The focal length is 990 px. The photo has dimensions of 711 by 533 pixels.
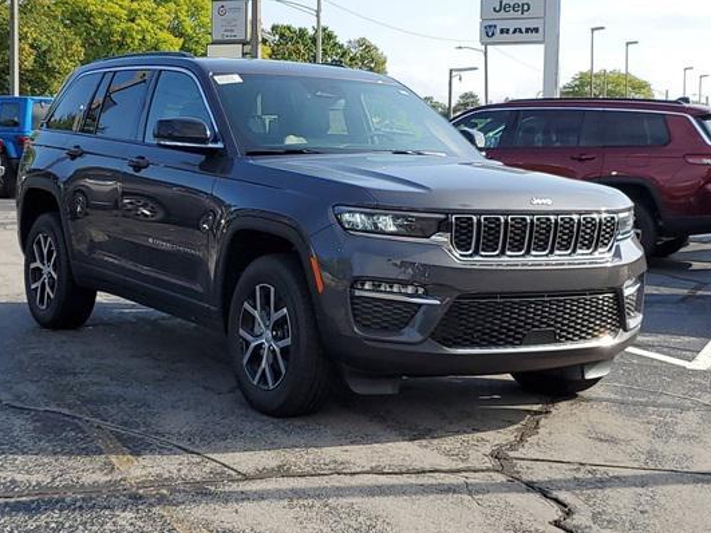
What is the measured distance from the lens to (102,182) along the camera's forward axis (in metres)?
6.26

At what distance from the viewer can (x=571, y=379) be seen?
207 inches

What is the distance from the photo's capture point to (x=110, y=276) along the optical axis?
6217mm

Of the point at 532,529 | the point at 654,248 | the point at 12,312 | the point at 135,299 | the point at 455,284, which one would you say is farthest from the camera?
the point at 654,248

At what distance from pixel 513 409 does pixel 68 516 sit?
2.49 meters

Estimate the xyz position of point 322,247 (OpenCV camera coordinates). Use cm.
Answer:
(-15, -9, 447)

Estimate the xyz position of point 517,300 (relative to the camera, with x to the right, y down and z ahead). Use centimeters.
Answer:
(73, 15, 448)

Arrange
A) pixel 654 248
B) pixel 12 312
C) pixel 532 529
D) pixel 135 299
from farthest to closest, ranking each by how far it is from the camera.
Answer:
pixel 654 248 > pixel 12 312 > pixel 135 299 > pixel 532 529

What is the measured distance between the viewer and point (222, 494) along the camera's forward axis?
3.86 meters

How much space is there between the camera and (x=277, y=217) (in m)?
4.72

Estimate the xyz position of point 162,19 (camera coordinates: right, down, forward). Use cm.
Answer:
(-1141, -1462, 5798)

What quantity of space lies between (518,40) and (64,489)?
1032 inches

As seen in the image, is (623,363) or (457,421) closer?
(457,421)

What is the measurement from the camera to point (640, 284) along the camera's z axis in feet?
16.9

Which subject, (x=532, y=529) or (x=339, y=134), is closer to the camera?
(x=532, y=529)

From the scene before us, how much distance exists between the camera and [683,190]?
10609 millimetres

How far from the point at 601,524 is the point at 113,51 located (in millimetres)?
57196

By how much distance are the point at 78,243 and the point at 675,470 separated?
4074 mm

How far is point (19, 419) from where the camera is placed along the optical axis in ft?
15.7

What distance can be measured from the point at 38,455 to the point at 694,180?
823cm

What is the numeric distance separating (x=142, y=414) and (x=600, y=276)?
2344 millimetres

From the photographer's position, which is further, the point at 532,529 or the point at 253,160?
the point at 253,160

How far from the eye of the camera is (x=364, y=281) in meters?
4.36
